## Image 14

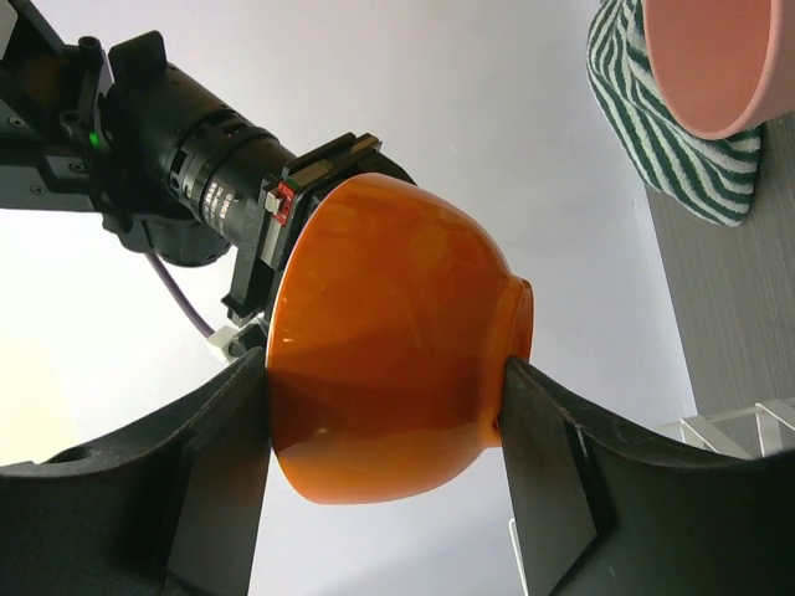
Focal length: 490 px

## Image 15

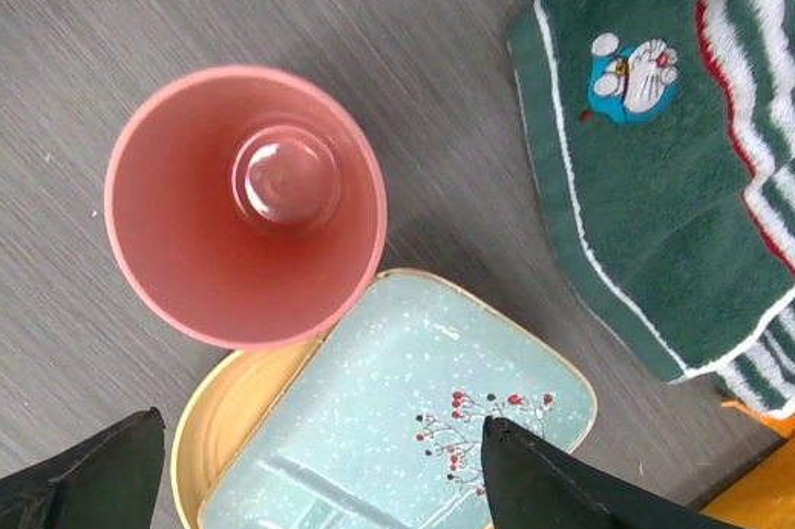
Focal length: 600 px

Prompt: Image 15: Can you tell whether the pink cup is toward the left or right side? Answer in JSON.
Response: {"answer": "left"}

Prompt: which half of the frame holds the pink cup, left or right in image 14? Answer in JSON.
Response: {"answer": "right"}

